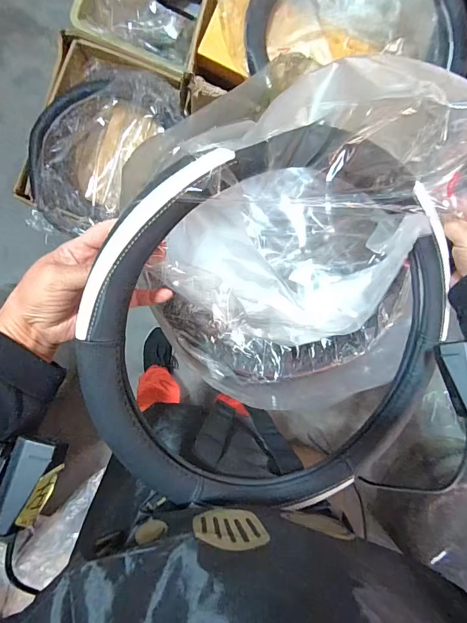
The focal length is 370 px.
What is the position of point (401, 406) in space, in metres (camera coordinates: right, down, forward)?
(0.189, 0.106, 0.417)

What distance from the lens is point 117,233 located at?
268mm

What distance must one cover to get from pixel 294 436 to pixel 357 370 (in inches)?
29.89

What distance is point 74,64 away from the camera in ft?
2.950

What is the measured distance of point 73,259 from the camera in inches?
12.20

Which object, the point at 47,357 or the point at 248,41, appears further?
the point at 248,41

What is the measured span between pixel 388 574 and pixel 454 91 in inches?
13.70

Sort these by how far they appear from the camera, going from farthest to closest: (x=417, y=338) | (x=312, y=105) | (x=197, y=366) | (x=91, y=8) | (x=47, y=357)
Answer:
(x=91, y=8) → (x=197, y=366) → (x=417, y=338) → (x=47, y=357) → (x=312, y=105)

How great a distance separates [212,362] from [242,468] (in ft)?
0.451

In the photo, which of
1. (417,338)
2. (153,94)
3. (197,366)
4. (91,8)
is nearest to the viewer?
(417,338)

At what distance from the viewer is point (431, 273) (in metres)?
0.385

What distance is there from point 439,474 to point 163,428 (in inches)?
37.82

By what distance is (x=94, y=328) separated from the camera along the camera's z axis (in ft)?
0.910

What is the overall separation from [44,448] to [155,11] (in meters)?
1.115

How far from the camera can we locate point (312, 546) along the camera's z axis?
0.773 ft

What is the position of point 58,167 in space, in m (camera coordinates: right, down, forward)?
(-0.414, -0.339, 0.875)

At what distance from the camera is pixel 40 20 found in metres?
1.103

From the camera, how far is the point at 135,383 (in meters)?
1.147

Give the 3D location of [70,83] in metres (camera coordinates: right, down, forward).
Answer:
(-0.400, -0.559, 0.908)

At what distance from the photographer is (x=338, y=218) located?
362 mm

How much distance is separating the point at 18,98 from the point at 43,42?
181mm

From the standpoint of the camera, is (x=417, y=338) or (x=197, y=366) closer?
(x=417, y=338)

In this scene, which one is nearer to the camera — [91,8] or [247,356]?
[247,356]
